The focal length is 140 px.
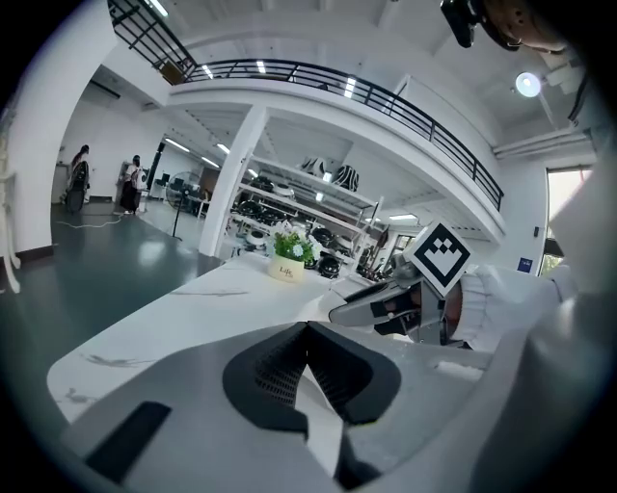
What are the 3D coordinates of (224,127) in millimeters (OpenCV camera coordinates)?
(-1999, -2884, 2603)

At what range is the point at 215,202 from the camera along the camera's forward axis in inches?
68.41

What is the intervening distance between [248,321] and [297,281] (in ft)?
0.863

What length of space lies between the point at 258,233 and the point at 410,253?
2129 mm

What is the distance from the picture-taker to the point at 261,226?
6.281 ft

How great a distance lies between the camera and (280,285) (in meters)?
0.437

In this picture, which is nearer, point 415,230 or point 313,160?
point 313,160

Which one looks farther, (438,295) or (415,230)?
(415,230)

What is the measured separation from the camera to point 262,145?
2.966 metres

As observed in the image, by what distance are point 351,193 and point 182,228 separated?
372.0cm

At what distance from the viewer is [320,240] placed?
198.8 cm

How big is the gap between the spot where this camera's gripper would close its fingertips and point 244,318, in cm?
20.9

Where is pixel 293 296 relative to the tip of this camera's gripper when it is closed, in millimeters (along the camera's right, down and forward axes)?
(-49, 86, 295)

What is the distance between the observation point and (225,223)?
1.941 meters

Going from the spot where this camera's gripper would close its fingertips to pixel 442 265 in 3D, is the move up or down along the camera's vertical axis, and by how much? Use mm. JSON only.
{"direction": "up", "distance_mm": 35}

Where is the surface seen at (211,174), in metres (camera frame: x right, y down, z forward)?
(-3.482, -2.653, 4.389)

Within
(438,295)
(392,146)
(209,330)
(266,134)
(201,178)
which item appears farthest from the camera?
(201,178)

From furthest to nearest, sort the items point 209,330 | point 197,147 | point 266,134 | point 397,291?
1. point 197,147
2. point 266,134
3. point 209,330
4. point 397,291

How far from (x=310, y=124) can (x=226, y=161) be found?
1270 millimetres

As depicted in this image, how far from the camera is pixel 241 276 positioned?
0.402 meters

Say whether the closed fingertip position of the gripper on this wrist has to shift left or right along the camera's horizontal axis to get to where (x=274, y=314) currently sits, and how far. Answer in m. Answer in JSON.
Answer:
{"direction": "left", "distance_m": 0.081}

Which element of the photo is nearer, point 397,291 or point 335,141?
point 397,291

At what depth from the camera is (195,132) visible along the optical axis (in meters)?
2.842

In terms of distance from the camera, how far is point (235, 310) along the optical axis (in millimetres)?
262

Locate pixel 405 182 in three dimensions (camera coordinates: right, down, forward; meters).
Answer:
(1.970, -1.322, 2.474)

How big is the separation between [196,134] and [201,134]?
226 mm

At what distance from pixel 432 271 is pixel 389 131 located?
2.332 meters
